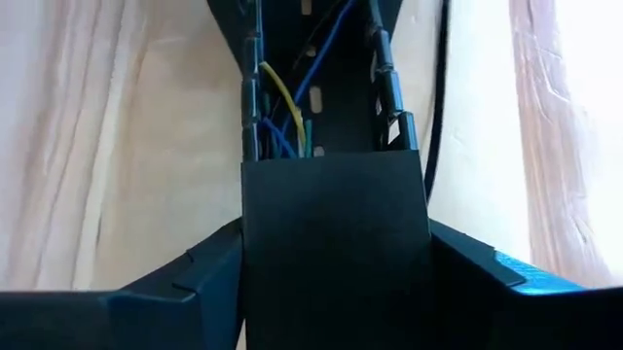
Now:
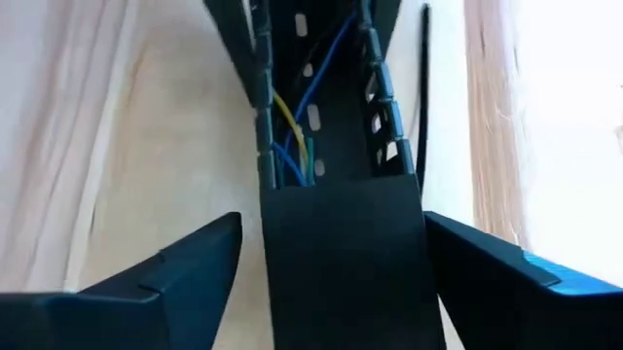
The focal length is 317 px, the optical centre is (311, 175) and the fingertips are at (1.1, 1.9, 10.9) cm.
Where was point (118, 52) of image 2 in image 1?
[118, 49]
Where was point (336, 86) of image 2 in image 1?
[342, 69]
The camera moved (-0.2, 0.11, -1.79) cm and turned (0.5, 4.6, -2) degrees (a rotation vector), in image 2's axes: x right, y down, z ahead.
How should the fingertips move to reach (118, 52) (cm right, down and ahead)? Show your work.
Same point in image 1: (118, 49)
Lens distortion: small
Without the rotation = (118, 49) rotated by (-0.5, -4.6, 2) degrees = (87, 38)
Disparity in x = 87 - 118 = -31 px
Pixels from centre = 87 - 311 = -224 px
Depth = (focal length · move right - pixels from centre · move ahead) / disparity = (317 · (-0.2) - (-224) · (-1.79)) / (-31) = (-63.4 - 400.96) / (-31) = -464.36 / (-31) = 15.0 cm
Right of the camera ≈ -9.3 cm
Down from the camera ≈ -5.9 cm
From the fingertips = (right, down, depth) - fingertips = (-9.3, -5.9, 15.0) - (1.1, 1.9, 10.9) = (-10.4, -7.8, 4.1) cm
Would closing now pinch that exact spot? no
